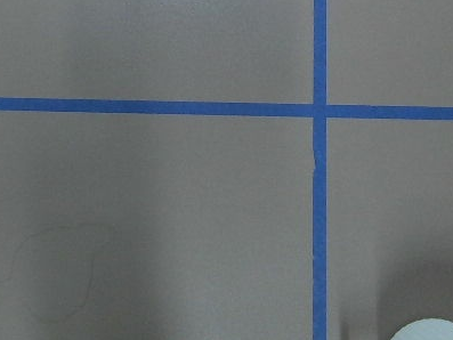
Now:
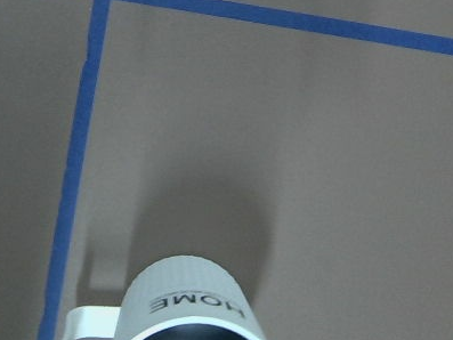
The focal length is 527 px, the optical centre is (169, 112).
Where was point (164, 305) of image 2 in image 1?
out of view
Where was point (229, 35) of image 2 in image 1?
[426, 132]
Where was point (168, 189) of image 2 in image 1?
[399, 264]
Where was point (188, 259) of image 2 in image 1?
[432, 321]
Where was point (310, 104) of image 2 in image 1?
out of view
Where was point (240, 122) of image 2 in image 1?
[448, 200]
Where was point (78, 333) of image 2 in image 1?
out of view
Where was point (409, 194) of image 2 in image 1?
out of view
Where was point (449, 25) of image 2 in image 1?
out of view
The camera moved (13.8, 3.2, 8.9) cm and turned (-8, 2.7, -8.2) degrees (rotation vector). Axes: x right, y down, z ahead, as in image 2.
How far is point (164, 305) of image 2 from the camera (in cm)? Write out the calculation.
Match in image 1: out of view, so can't triangulate
Estimated depth: about 24.5 cm
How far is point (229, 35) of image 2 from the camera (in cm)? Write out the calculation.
Match in image 1: (426, 132)
Lens distortion: small
With the camera's turn undone = (426, 132) rotated by (8, -2.7, 8.2) degrees = (396, 93)
Disparity in x = 396 - 229 = 167 px
Pixels from centre = 396 - 169 = 227 px
Depth = (focal length * move right - pixels from centre * move ahead) / disparity = (527 * 13.8 - 227 * 8.9) / 167 = (7272.6 - 2020.3) / 167 = 5252.3 / 167 = 31.5 cm
